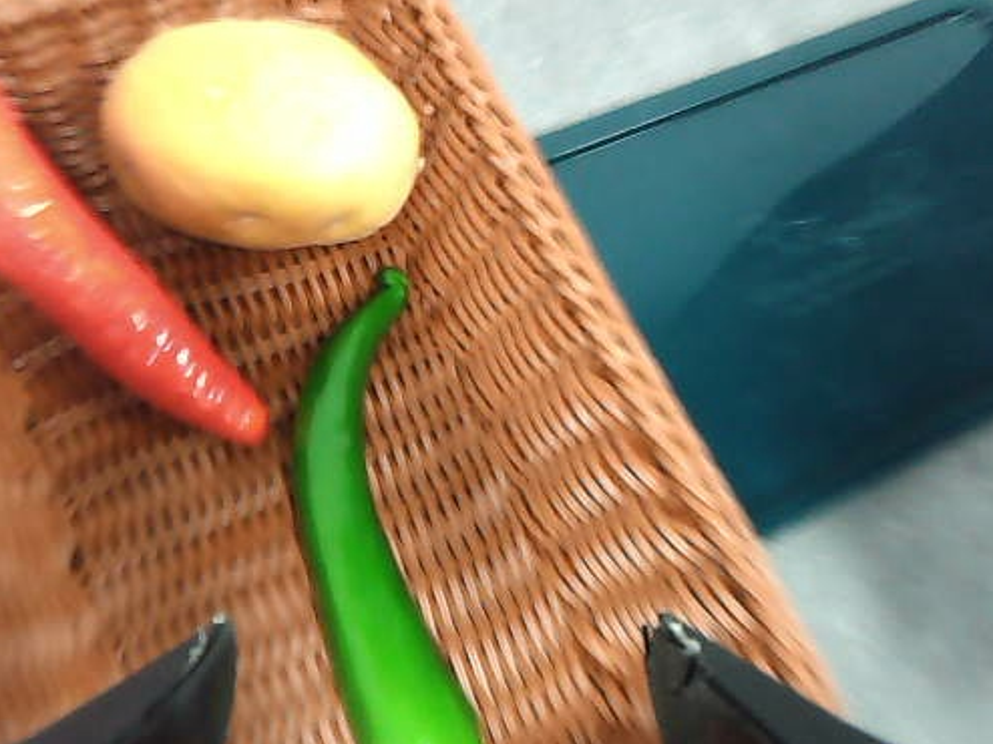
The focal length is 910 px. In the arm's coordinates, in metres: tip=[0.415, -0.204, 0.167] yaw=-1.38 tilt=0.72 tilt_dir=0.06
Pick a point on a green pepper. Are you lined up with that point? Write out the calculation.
Green pepper: at (372, 606)
Going straight down, the gripper lands at: (402, 713)
Error right in the image ≈ -0.008 m
Error up in the image ≈ 0.027 m
Image right, in the arm's axes = (cos(yaw), sin(yaw)) = (cos(-1.38), sin(-1.38)) = (0.190, -0.982)
Image up, in the arm's axes = (-sin(yaw), cos(yaw)) = (0.982, 0.190)
Move = error right × image right + error up × image up = -0.008 × (0.190, -0.982) + 0.027 × (0.982, 0.190) = (0.025, 0.013) m
New position = tip + move = (0.415, -0.204) + (0.025, 0.013) = (0.440, -0.191) m
Distance to move = √(0.025² + 0.013²) = 0.028 m
Lined up (within 0.02 m)? 0.028 ≥ 0.02, so no
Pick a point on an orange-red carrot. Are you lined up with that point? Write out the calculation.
Orange-red carrot: at (31, 222)
Going straight down, the gripper lands at: (402, 713)
Error right in the image ≈ -0.097 m
Error up in the image ≈ 0.120 m
Image right, in the arm's axes = (cos(yaw), sin(yaw)) = (cos(-1.38), sin(-1.38)) = (0.190, -0.982)
Image up, in the arm's axes = (-sin(yaw), cos(yaw)) = (0.982, 0.190)
Move = error right × image right + error up × image up = -0.097 × (0.190, -0.982) + 0.120 × (0.982, 0.190) = (0.099, 0.118) m
New position = tip + move = (0.415, -0.204) + (0.099, 0.118) = (0.514, -0.086) m
Distance to move = √(0.099² + 0.118²) = 0.154 m
Lined up (within 0.02 m)? 0.154 ≥ 0.02, so no
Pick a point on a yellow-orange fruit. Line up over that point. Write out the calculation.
Yellow-orange fruit: at (264, 131)
Going straight down, the gripper lands at: (402, 713)
Error right in the image ≈ -0.040 m
Error up in the image ≈ 0.150 m
Image right, in the arm's axes = (cos(yaw), sin(yaw)) = (cos(-1.38), sin(-1.38)) = (0.190, -0.982)
Image up, in the arm's axes = (-sin(yaw), cos(yaw)) = (0.982, 0.190)
Move = error right × image right + error up × image up = -0.040 × (0.190, -0.982) + 0.150 × (0.982, 0.190) = (0.140, 0.068) m
New position = tip + move = (0.415, -0.204) + (0.140, 0.068) = (0.555, -0.136) m
Distance to move = √(0.140² + 0.068²) = 0.156 m
Lined up to begin with (within 0.02 m)? 0.156 ≥ 0.02, so no
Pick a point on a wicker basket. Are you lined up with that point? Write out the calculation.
Wicker basket: at (591, 443)
Going straight down, the gripper lands at: (402, 713)
Error right in the image ≈ 0.053 m
Error up in the image ≈ 0.074 m
Image right, in the arm's axes = (cos(yaw), sin(yaw)) = (cos(-1.38), sin(-1.38)) = (0.190, -0.982)
Image up, in the arm's axes = (-sin(yaw), cos(yaw)) = (0.982, 0.190)
Move = error right × image right + error up × image up = 0.053 × (0.190, -0.982) + 0.074 × (0.982, 0.190) = (0.083, -0.038) m
New position = tip + move = (0.415, -0.204) + (0.083, -0.038) = (0.498, -0.242) m
Distance to move = √(0.083² + (-0.038)²) = 0.091 m
Lined up (within 0.02 m)? 0.091 ≥ 0.02, so no
